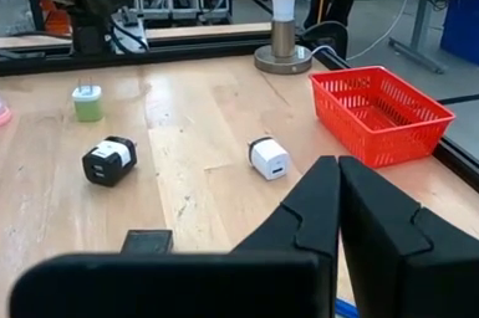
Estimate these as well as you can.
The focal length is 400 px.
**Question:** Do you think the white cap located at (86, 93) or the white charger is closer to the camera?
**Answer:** The white charger

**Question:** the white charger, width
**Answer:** 1.8 inches

